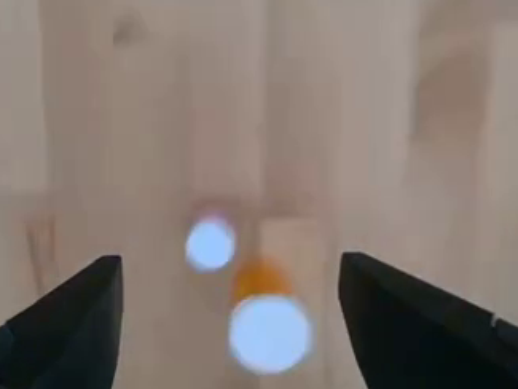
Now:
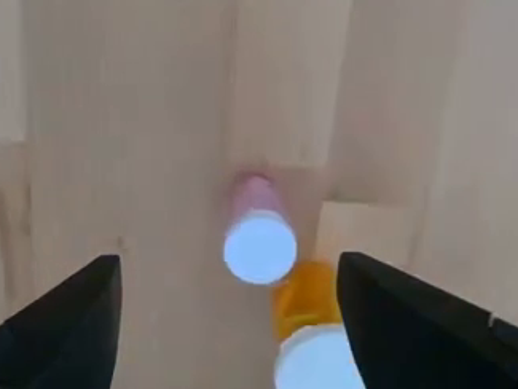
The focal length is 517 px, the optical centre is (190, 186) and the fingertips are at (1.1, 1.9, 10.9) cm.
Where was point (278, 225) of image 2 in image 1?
[230, 238]
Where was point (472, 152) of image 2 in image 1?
[359, 177]
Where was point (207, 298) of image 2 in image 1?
[185, 299]
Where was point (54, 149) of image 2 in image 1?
[69, 193]
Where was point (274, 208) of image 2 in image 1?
[226, 225]
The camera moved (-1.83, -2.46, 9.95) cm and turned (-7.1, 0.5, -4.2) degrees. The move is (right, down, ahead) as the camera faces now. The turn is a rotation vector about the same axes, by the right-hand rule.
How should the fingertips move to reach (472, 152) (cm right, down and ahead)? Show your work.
Same point in image 1: (359, 177)
Lens distortion: small
Without the rotation = (359, 177) rotated by (7.1, -0.5, 4.2) degrees = (358, 125)
Disparity in x = 358 − 472 = -114 px
Pixels from centre = 358 − 190 = 168 px
Depth = (focal length × move right − pixels from centre × move ahead) ÷ disparity = (517 × (-1.83) − 168 × 9.95) ÷ (-114) = (-946.11 − 1671.6) ÷ (-114) = -2617.71 ÷ (-114) = 23.0 cm
Right of the camera ≈ 12.7 cm
Down from the camera ≈ -1.5 cm
From the fingertips = (right, down, depth) − fingertips = (12.7, -1.5, 23.0) − (1.1, 1.9, 10.9) = (11.6, -3.4, 12.1) cm
Between the fingers? no
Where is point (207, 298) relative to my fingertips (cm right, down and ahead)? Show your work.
Same point in image 1: (185, 299)
Lens distortion: small
Without the rotation = (185, 299) rotated by (7.1, -0.5, 4.2) degrees = (175, 233)
Disparity in y = 233 − 298 = -65 px
Pixels from centre = 233 − 186 = 47 px
Depth = (focal length × move down − pixels from centre × move ahead) ÷ disparity = (517 × (-2.46) − 47 × 9.95) ÷ (-65) = (-1271.82 − 467.65) ÷ (-65) = -1739.47 ÷ (-65) = 26.8 cm
Right of the camera = (x − centre x) × depth ÷ focal length = (207 − 190) × 26.8 ÷ 517 = 0.9 cm
Down from the camera = (y − centre y) × depth ÷ focal length = (298 − 186) × 26.8 ÷ 517 = 5.8 cm
From the fingertips = (right, down, depth) − fingertips = (0.9, 5.8, 26.8) − (1.1, 1.9, 10.9) = (-0.2, 3.9, 15.9) cm
Between the fingers? no
